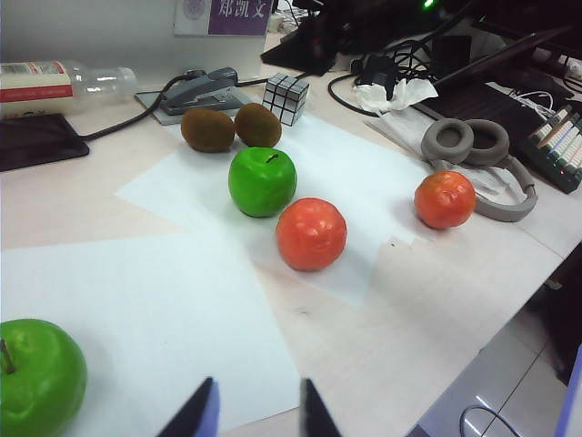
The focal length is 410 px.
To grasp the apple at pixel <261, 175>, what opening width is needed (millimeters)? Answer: ~76 mm
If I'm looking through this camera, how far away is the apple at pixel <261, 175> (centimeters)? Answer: ~45 cm
